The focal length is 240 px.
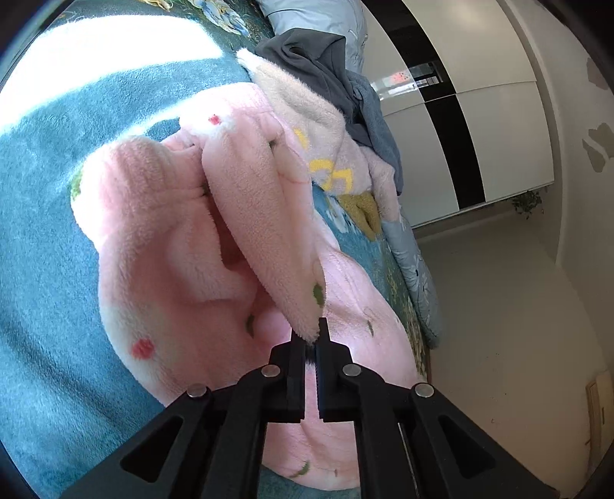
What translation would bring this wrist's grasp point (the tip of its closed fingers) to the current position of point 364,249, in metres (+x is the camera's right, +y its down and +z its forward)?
(0.124, -0.065, 0.358)

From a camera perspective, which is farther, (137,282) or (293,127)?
(293,127)

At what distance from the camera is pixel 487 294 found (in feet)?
7.272

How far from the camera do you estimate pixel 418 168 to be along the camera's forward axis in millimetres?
1701

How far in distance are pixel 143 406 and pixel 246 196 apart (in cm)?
11.4

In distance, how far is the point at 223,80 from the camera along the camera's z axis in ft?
0.677

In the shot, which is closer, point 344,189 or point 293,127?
point 293,127

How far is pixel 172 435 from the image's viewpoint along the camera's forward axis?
4.9cm

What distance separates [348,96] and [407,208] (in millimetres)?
1838

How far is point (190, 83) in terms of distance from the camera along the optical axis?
0.511 ft

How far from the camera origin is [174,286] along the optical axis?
92mm

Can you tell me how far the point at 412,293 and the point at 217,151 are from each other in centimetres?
97.0

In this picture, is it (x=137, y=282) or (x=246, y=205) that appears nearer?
(x=137, y=282)

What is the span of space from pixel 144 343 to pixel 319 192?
334 mm

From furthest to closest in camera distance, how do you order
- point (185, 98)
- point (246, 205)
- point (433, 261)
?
point (433, 261) → point (185, 98) → point (246, 205)

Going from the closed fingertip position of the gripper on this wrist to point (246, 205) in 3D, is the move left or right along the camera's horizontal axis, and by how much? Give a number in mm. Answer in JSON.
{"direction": "left", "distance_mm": 28}

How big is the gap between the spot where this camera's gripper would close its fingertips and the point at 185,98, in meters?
0.207

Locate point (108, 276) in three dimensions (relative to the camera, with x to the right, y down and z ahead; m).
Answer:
(-0.072, 0.005, 0.063)

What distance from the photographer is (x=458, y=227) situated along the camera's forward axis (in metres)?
3.327

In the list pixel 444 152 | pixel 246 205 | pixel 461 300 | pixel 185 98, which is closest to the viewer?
pixel 246 205

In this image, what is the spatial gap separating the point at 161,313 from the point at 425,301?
1155mm

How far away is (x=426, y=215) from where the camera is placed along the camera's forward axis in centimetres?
195.5

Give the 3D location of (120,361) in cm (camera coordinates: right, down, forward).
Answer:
(-8.3, 4.4, 7.4)

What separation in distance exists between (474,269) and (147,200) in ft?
11.333

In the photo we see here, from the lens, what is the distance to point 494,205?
2951mm

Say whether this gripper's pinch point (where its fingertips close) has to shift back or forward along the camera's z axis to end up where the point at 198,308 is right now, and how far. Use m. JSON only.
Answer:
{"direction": "back", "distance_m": 0.029}

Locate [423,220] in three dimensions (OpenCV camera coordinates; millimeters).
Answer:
(1101, -410, 1996)
